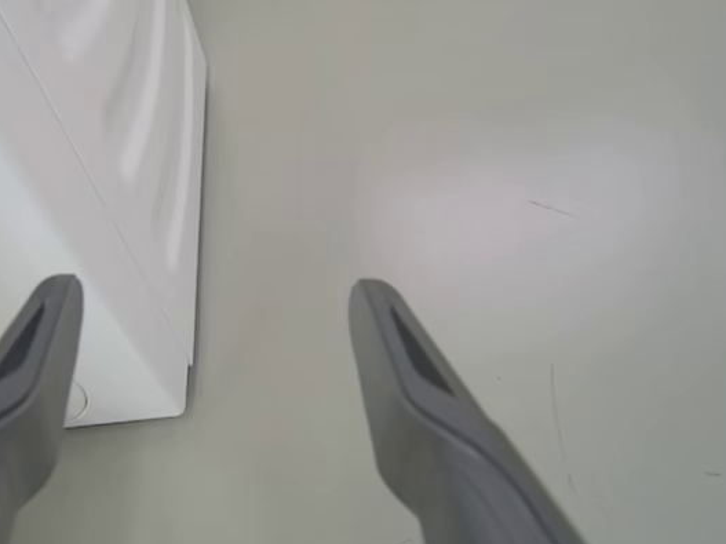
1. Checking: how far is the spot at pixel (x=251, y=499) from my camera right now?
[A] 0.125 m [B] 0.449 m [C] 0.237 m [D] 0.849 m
B
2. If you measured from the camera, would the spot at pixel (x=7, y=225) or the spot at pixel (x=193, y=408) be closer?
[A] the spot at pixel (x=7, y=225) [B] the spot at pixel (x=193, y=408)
A
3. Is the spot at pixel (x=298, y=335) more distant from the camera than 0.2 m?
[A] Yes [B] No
A
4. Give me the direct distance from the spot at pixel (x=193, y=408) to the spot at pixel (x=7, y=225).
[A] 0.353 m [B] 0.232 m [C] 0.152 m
B
